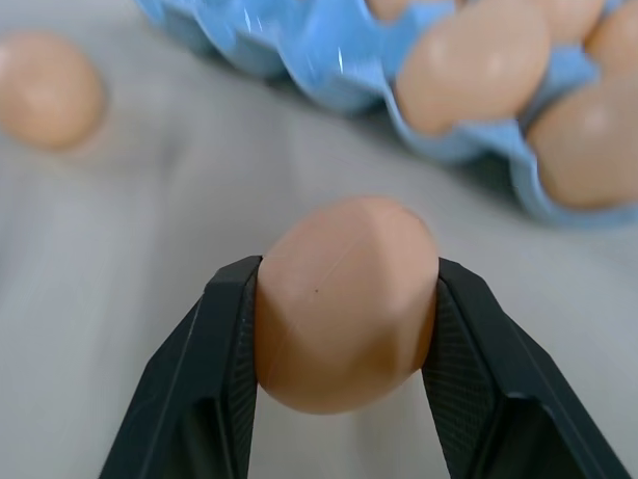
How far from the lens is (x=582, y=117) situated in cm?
12.2

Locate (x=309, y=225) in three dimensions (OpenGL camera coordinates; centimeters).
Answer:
(-0.2, 0.3, -8.5)

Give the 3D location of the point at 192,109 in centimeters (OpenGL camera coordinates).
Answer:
(-5.8, 5.9, -18.5)

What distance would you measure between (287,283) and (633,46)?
0.145 metres

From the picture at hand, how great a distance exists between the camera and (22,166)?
167 mm

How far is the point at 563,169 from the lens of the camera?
0.409ft

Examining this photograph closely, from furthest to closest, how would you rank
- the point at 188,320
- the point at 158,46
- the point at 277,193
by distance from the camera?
the point at 158,46, the point at 277,193, the point at 188,320

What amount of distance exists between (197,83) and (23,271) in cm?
11.4

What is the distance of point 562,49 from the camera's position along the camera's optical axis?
0.472ft

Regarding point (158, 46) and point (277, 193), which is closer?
point (277, 193)

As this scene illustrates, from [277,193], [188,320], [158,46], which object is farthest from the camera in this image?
[158,46]

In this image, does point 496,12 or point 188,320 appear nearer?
point 188,320

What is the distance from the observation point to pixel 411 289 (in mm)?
77

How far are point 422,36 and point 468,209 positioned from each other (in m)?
0.062

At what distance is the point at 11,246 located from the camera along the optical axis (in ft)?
0.464

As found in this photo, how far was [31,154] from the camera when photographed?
171 mm

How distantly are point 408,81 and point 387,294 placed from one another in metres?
0.091

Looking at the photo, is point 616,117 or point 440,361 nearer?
point 440,361

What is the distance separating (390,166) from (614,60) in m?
0.082

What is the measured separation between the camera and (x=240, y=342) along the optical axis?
0.065m

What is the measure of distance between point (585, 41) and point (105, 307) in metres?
0.190

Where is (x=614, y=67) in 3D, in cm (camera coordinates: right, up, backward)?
(9.9, 5.8, -13.6)

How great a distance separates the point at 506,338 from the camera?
0.212 ft
